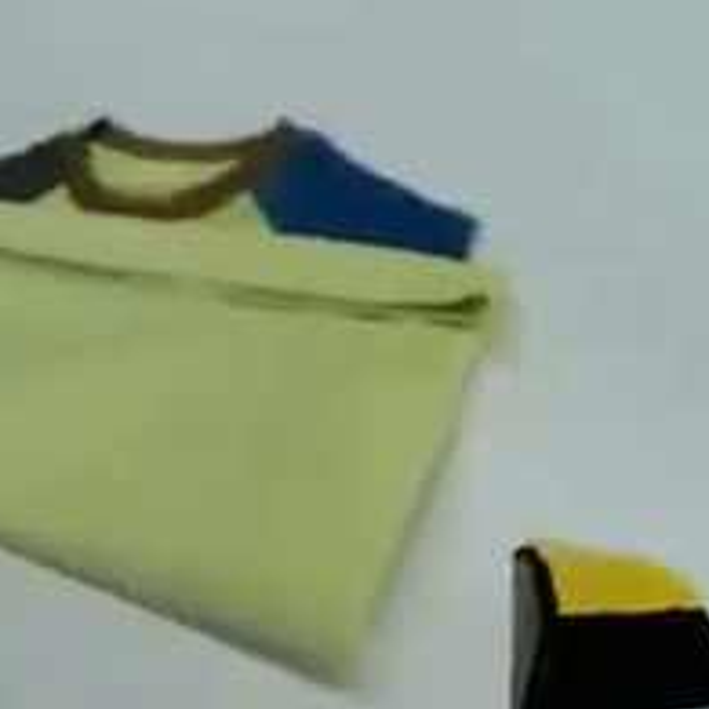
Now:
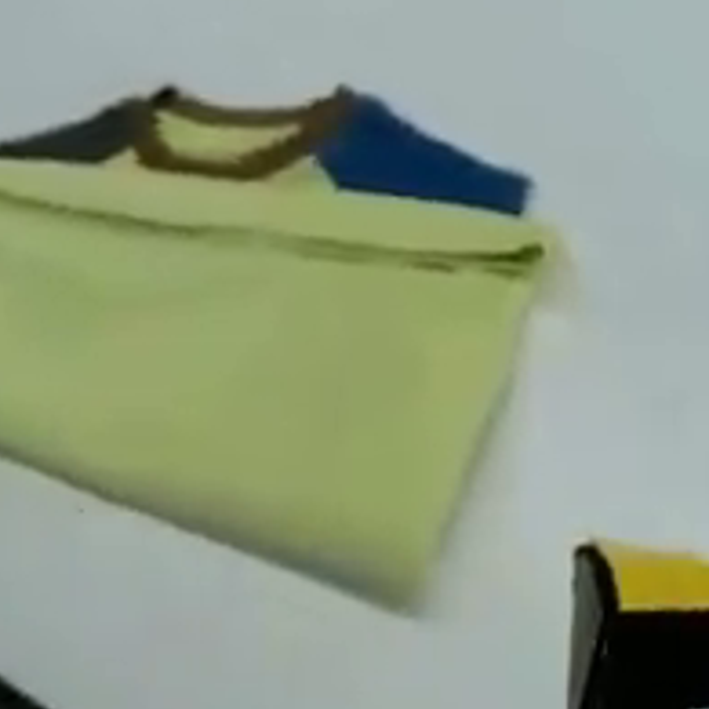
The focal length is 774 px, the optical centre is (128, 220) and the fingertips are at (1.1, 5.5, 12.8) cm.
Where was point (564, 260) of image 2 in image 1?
[511, 307]
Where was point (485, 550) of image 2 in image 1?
[425, 613]
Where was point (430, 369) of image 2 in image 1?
[369, 424]
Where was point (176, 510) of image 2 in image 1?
[103, 574]
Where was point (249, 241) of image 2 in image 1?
[182, 287]
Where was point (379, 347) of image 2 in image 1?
[315, 401]
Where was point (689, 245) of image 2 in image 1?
[647, 285]
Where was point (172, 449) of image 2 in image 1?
[101, 509]
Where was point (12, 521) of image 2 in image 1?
out of view
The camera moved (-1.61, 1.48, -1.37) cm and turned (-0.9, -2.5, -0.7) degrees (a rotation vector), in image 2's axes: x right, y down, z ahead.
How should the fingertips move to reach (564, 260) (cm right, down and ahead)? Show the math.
Same point in image 1: (511, 307)
Lens distortion: too large to triangulate
Depth by eye: about 27.4 cm
Right of the camera: about 17.4 cm
Down from the camera: about 1.6 cm
From the fingertips = (right, down, depth) - fingertips = (17.4, 1.6, 27.4) - (1.1, 5.5, 12.8) = (16.3, -3.9, 14.6) cm
Between the fingers? no
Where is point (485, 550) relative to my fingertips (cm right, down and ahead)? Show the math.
Same point in image 1: (425, 613)
Lens distortion: too large to triangulate
Depth by eye: about 20.9 cm
Right of the camera: about 11.2 cm
Down from the camera: about 10.4 cm
From the fingertips = (right, down, depth) - fingertips = (11.2, 10.4, 20.9) - (1.1, 5.5, 12.8) = (10.1, 4.9, 8.1) cm
Between the fingers? no
